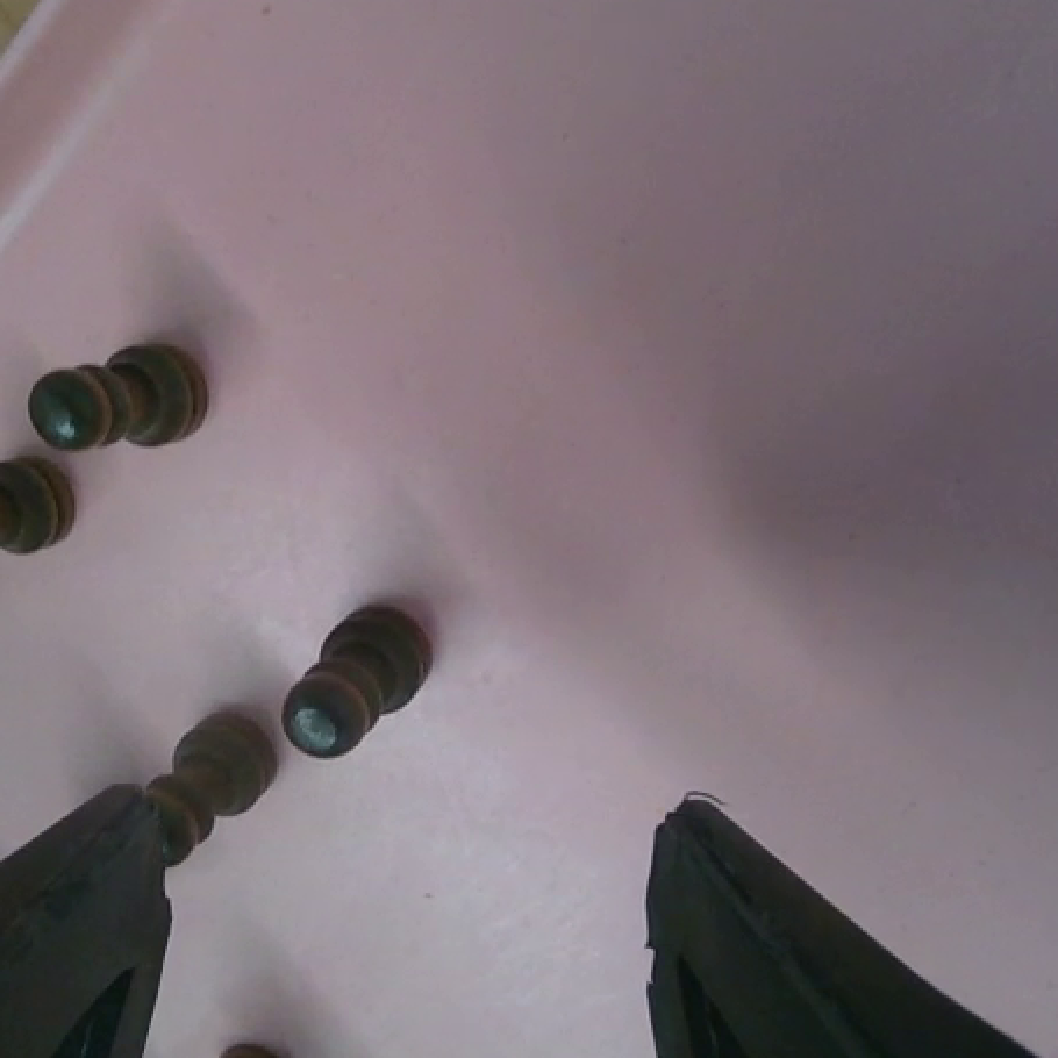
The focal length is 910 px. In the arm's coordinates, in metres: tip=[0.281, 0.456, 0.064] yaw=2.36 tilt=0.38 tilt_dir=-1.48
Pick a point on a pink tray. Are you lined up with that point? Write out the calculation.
Pink tray: pixel (670, 326)
Going straight down, the gripper lands at: (504, 692)
Gap right in the image ~ 0.021 m
Gap up in the image ~ 0.054 m
Image right, in the arm's axes = (cos(yaw), sin(yaw)) = (cos(2.36), sin(2.36)) = (-0.710, 0.704)
Image up, in the arm's axes = (-sin(yaw), cos(yaw)) = (-0.704, -0.710)
Move = gap right * image right + gap up * image up = 0.021 * (-0.710, 0.704) + 0.054 * (-0.704, -0.710) = (-0.053, -0.024) m
Target = tip + move = (0.281, 0.456) + (-0.053, -0.024) = (0.228, 0.432) m
Distance to move = sqrt((-0.053)**2 + (-0.024)**2) = 0.058 m
Lined up (within 0.02 m)? 0.058 >= 0.02, so no
